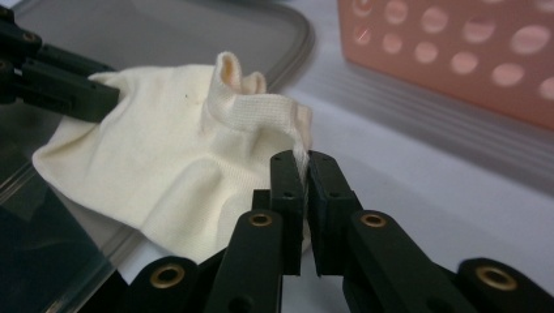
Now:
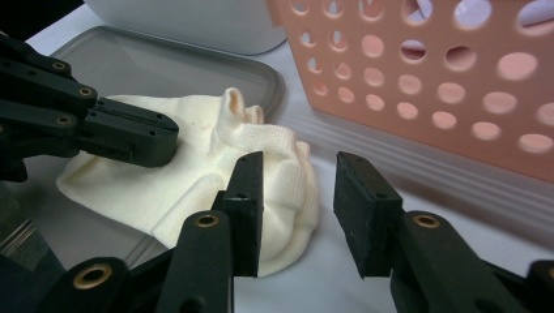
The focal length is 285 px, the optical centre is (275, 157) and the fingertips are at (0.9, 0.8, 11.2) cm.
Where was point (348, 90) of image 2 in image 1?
[396, 37]
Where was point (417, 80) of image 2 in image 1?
[490, 23]
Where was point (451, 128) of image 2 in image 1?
[513, 84]
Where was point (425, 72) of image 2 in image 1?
[504, 12]
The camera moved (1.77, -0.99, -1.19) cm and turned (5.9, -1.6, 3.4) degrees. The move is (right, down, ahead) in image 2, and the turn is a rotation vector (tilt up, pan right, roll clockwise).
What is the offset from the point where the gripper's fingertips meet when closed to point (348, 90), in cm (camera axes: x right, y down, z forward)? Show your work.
Match in image 1: (396, 37)
Lens distortion: small
Corrected for the turn = (396, 37) rotated by (-5.9, 1.6, -3.4) degrees = (394, 62)
Parallax in x = 394 - 348 = 46 px
Pixels from centre = 394 - 275 = 119 px
Depth = (focal length · move right - pixels from centre · move ahead) / parallax = (285 · 1.77 - 119 · (-1.19)) / 46 = (504.45 - (-141.61)) / 46 = 646.06 / 46 = 14.0 cm
Right of the camera = (x - centre x) · depth / focal length = (348 - 275) · 14.0 / 285 = 3.6 cm
Down from the camera = (y - centre y) · depth / focal length = (90 - 157) · 14.0 / 285 = -3.3 cm
Offset = (right, down, depth) - fingertips = (3.6, -3.3, 14.0) - (0.9, 0.8, 11.2) = (2.7, -4.1, 2.8) cm
Between the fingers? no
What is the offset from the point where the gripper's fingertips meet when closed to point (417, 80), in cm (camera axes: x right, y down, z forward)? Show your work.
Match in image 1: (490, 23)
Lens distortion: small
Corrected for the turn = (490, 23) rotated by (-5.9, 1.6, -3.4) degrees = (485, 43)
Parallax in x = 485 - 417 = 68 px
Pixels from centre = 485 - 275 = 210 px
Depth = (focal length · move right - pixels from centre · move ahead) / parallax = (285 · 1.77 - 210 · (-1.19)) / 68 = (504.45 - (-249.9)) / 68 = 754.35 / 68 = 11.1 cm
Right of the camera = (x - centre x) · depth / focal length = (417 - 275) · 11.1 / 285 = 5.5 cm
Down from the camera = (y - centre y) · depth / focal length = (80 - 157) · 11.1 / 285 = -3.0 cm
Offset = (right, down, depth) - fingertips = (5.5, -3.0, 11.1) - (0.9, 0.8, 11.2) = (4.6, -3.8, -0.1) cm
Between the fingers? no
